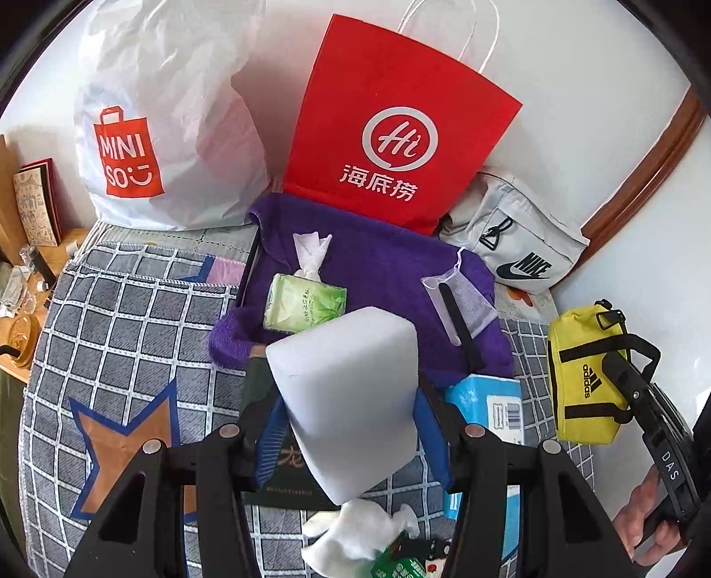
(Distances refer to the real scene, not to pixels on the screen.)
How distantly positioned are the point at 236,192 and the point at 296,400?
0.27 meters

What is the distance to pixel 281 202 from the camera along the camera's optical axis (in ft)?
1.04

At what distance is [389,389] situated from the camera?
97 mm

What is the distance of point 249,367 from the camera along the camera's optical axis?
0.19 m

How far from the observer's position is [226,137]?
0.20m

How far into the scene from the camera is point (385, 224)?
0.36 metres

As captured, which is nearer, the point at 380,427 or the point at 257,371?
the point at 380,427

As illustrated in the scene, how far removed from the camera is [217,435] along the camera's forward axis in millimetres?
71

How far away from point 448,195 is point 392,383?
31.2 centimetres

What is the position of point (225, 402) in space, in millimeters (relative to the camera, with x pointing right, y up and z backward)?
(-114, -84, -218)

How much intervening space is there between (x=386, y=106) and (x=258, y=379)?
0.28m

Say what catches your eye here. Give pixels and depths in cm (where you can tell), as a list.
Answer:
- crumpled white tissue (356,529): 17.6 cm
- red paper bag (396,129): 24.7 cm
- white plastic bag (164,115): 13.5 cm
- mesh pouch (457,296)
- yellow bag (582,377)
- white foam block (351,396): 8.6 cm

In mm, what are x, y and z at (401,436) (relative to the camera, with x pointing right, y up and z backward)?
(22, -56, -111)

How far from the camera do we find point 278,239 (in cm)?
31.5

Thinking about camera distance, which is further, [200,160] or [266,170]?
[266,170]

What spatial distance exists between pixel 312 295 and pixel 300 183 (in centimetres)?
16.1

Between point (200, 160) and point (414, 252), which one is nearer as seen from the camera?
point (200, 160)

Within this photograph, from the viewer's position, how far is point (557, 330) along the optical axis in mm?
163
